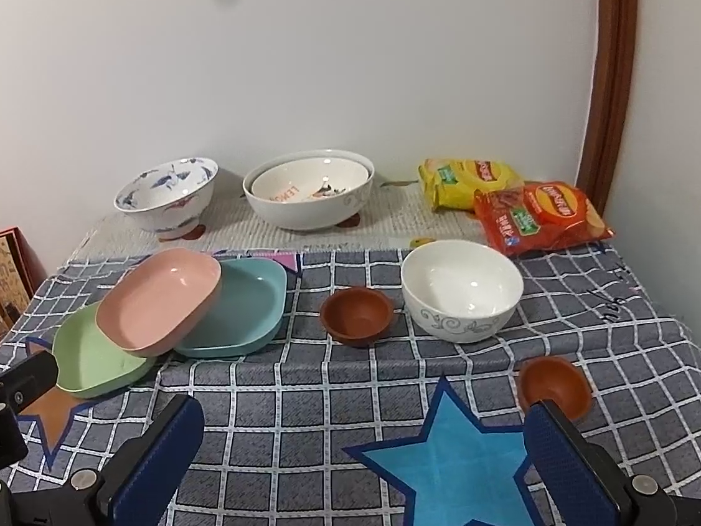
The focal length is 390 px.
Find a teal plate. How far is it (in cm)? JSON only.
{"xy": [243, 323], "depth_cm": 40.4}
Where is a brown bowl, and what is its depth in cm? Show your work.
Position in the image: (357, 317)
Edges: (320, 310), (390, 322)
Size in the image = sqrt((390 - 320)^2 + (322 - 310)^2) = 71 px
True size ≈ 7.0 cm
Depth = focal length * true size / size in the image = 390 * 7.0 / 71 = 38.5 cm
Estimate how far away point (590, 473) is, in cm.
7.0
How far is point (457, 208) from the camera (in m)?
0.563
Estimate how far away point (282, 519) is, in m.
0.245
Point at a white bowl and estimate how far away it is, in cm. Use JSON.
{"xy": [464, 289], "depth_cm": 40.1}
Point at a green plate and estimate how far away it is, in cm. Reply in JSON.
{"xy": [94, 368], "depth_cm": 35.2}
